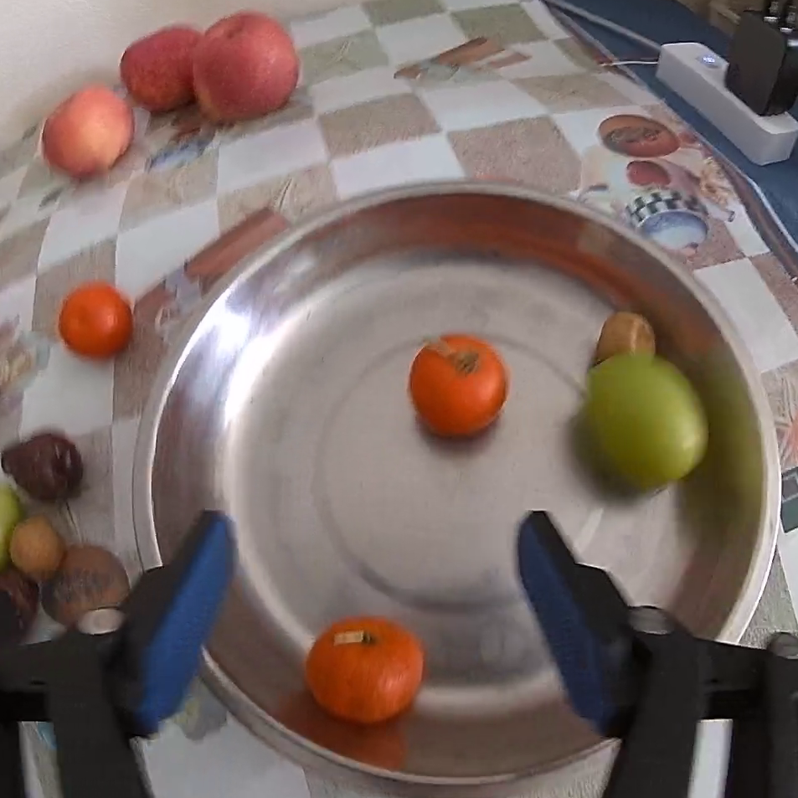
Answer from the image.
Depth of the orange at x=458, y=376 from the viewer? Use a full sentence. The distance between the lens and the orange at x=458, y=376 is 17.3 cm.
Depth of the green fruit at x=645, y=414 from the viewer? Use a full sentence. The distance between the lens and the green fruit at x=645, y=414 is 15.4 cm.
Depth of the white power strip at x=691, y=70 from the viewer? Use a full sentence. The distance between the lens and the white power strip at x=691, y=70 is 25.7 cm.
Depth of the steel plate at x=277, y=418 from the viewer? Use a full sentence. The distance between the lens and the steel plate at x=277, y=418 is 21.0 cm.
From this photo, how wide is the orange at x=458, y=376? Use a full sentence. The breadth of the orange at x=458, y=376 is about 3.5 cm.
